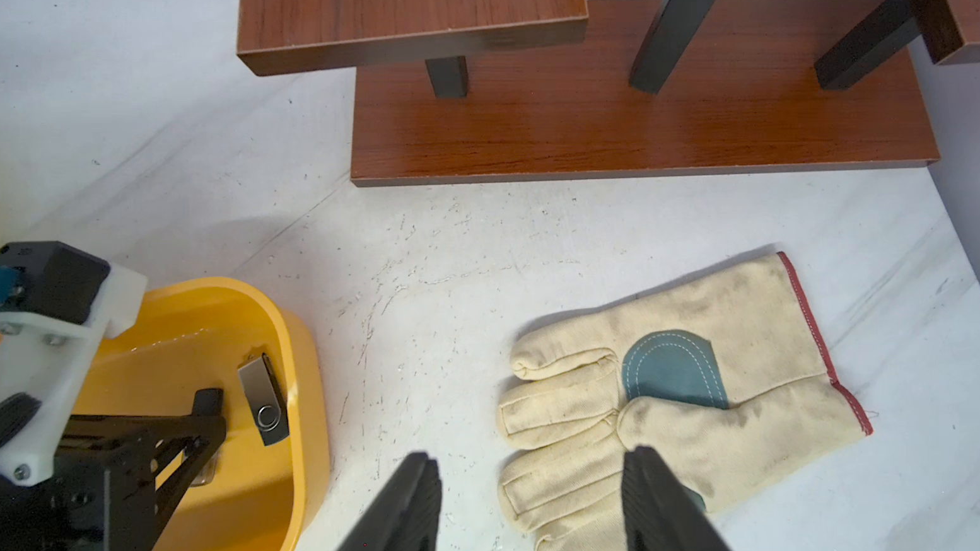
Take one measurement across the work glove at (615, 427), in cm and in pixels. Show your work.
Actual span ≈ 24.8 cm
Endpoints: (499, 489), (815, 323)
Span in the image = √((815 − 499)² + (489 − 323)²) = 357 px
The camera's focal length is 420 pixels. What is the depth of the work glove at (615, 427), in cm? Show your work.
Depth = focal length × actual span ÷ span in the image = 420 × 24.8 ÷ 357 = 29.2 cm
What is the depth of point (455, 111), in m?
0.34
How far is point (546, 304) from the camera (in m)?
0.32
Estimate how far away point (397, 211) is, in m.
0.33
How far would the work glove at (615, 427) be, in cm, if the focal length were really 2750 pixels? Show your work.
Depth = focal length × actual span ÷ span in the image = 2750 × 24.8 ÷ 357 = 191.0 cm
